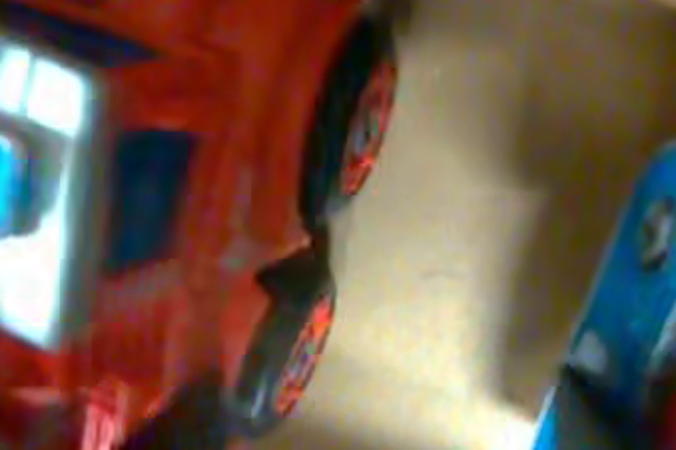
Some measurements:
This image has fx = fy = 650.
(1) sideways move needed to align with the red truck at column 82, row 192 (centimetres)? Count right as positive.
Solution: -2.7
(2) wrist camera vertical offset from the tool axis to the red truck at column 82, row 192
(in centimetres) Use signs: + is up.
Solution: 4.4
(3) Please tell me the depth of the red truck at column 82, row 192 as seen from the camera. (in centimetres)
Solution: 6.1
